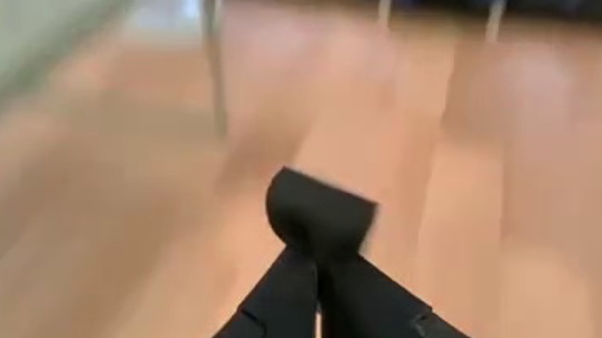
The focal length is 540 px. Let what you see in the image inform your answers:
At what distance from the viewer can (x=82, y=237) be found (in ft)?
1.077

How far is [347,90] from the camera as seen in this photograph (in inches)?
17.94

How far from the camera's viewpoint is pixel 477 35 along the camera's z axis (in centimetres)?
53.1

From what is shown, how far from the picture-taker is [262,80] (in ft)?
1.532

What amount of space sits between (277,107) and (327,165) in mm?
82

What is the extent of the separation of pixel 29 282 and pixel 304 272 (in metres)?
0.267

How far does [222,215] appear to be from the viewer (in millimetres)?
344

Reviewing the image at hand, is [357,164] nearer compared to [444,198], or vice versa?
[444,198]

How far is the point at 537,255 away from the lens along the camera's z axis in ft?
1.057

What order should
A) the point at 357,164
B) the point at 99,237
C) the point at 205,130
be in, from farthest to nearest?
1. the point at 205,130
2. the point at 357,164
3. the point at 99,237

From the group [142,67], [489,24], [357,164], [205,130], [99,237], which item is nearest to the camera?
[99,237]

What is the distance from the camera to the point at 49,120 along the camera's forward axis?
1.382ft

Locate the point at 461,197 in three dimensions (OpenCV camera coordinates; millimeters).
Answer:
(103, 18, 359)

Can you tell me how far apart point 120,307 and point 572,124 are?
349mm

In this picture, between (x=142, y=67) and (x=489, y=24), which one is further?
(x=489, y=24)

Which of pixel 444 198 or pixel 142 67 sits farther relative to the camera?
pixel 142 67

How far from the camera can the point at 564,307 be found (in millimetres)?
295

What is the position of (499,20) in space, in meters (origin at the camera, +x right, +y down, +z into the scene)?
(0.193, -0.146, 0.544)

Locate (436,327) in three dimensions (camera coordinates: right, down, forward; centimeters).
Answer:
(1.7, 2.1, 7.2)

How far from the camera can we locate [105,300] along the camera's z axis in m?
0.293

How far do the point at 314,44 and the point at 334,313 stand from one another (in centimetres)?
45.4

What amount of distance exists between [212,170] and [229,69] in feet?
0.453

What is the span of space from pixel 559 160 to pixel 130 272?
11.71 inches
